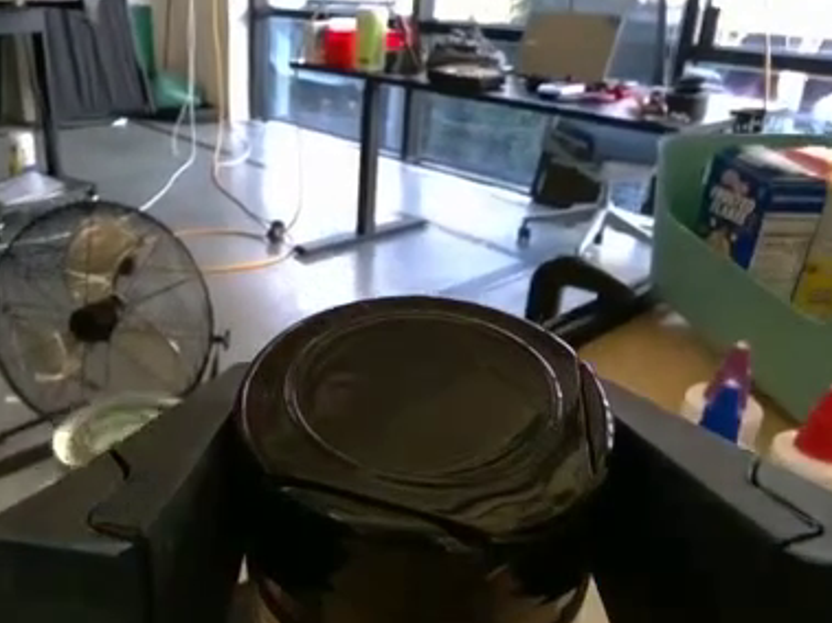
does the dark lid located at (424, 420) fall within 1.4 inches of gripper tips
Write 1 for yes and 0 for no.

1

